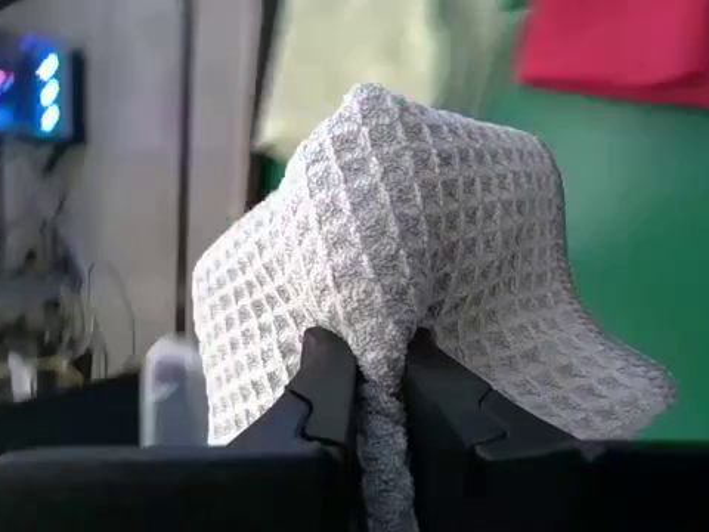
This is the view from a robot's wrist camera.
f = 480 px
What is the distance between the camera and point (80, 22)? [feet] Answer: 8 feet
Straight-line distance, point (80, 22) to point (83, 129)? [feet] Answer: 2 feet
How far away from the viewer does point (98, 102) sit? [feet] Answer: 8 feet
